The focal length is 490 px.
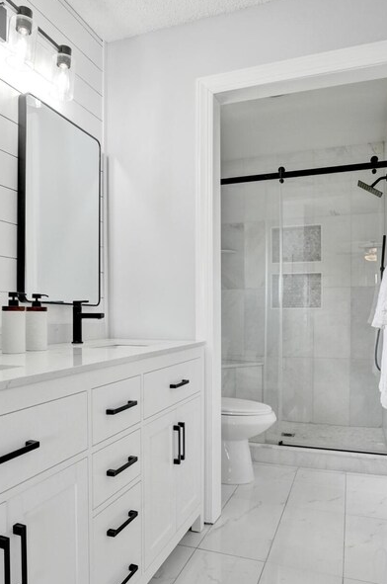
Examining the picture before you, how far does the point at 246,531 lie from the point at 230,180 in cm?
266

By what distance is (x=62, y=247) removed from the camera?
7.05 ft

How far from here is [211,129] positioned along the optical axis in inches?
94.5

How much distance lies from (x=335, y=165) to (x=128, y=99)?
1975 millimetres

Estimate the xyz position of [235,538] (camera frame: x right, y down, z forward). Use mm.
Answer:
(186, 1107, 2151)

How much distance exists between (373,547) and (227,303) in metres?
2.28

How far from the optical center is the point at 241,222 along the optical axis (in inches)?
159

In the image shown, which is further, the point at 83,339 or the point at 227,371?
the point at 227,371

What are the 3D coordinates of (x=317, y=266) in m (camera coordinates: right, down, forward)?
(0.98, -0.20, 3.93)

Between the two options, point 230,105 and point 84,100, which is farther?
point 230,105

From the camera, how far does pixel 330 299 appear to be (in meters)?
3.91

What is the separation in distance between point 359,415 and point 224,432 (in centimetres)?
145

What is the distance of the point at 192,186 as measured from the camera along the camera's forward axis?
2.41 m

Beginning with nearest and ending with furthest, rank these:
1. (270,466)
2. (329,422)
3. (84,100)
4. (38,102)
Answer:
1. (38,102)
2. (84,100)
3. (270,466)
4. (329,422)

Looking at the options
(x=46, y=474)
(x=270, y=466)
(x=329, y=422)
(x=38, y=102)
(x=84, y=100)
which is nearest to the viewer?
(x=46, y=474)

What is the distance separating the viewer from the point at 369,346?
3837 millimetres

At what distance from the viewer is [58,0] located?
7.27 ft

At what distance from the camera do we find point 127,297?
251cm

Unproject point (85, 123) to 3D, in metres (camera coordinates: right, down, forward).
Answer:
(-0.54, -0.83, 2.42)

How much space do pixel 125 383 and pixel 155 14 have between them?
1871mm

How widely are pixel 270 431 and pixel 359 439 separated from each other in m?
0.64

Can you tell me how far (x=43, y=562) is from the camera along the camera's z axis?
1.05 meters

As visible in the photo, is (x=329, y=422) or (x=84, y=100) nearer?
(x=84, y=100)
